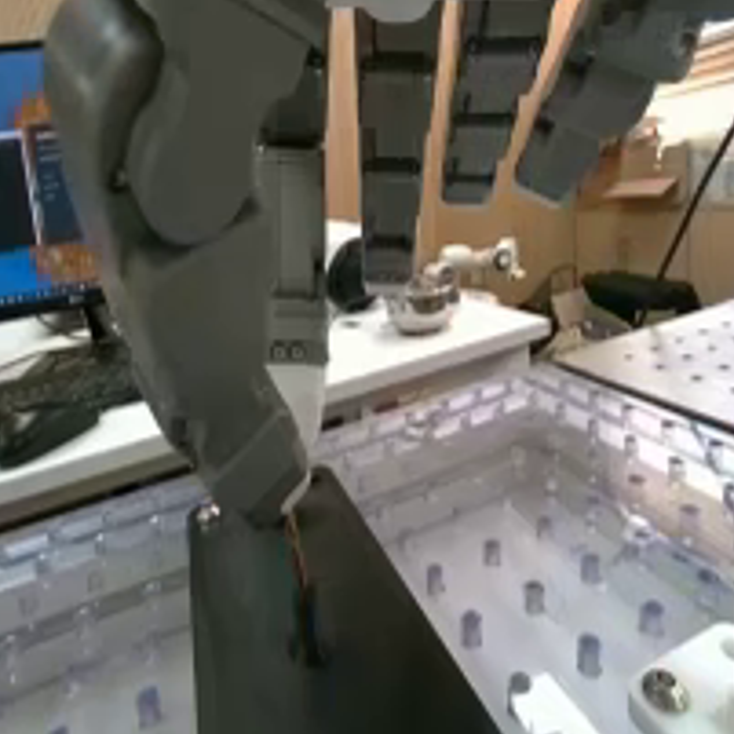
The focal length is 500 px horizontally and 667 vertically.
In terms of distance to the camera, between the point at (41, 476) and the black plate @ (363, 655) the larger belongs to the point at (41, 476).
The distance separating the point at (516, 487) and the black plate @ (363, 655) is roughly 11.3 cm.
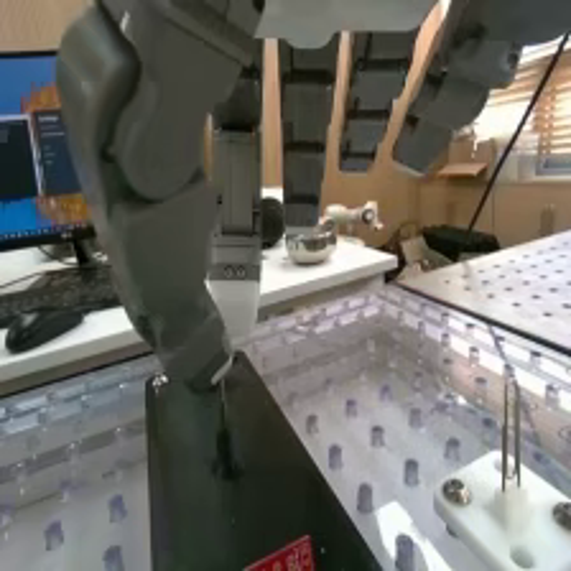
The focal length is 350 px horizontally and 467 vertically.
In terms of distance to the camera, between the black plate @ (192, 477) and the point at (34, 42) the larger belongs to the point at (34, 42).
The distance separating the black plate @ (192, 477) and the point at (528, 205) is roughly 289.7 cm.
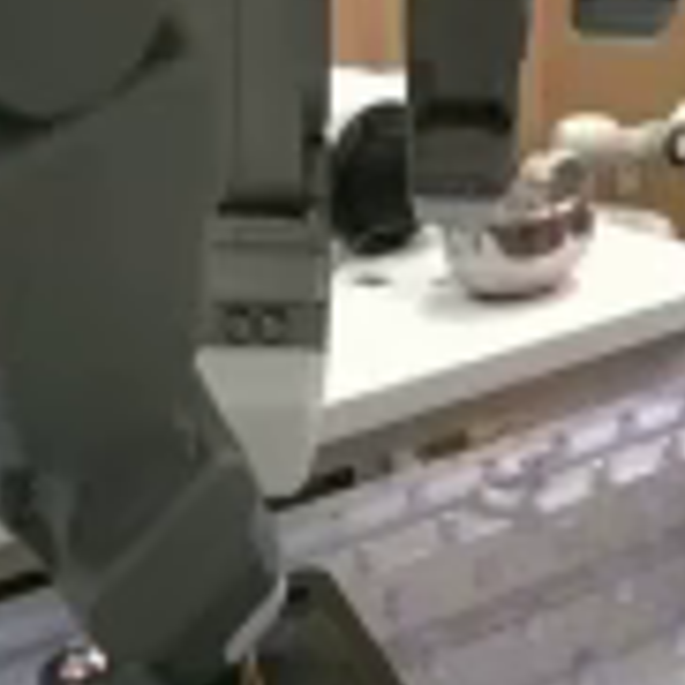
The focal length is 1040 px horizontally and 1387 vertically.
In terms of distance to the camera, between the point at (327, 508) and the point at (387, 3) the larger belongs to the point at (387, 3).
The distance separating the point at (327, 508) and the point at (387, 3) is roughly 228.2 cm.
